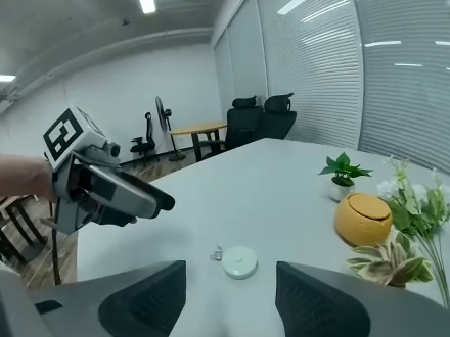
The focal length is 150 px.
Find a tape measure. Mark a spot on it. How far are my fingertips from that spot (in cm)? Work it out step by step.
Where the fingertips would meet: at (217, 258), depth ~ 10.7 cm
Tape measure: at (239, 262), depth ~ 21.2 cm
Forward = object depth - fingertip depth = 21.2 - 10.7 = 10.5 cm
Right of the fingertips ~ 2.6 cm
Down from the fingertips ~ 6.0 cm
Straight-line distance = sqrt(forward**2 + right**2 + down**2) = sqrt(10.5**2 + 2.6**2 + 6.0**2) = 12.4 cm
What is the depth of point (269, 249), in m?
0.23
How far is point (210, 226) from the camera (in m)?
0.30
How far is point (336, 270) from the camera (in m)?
0.18
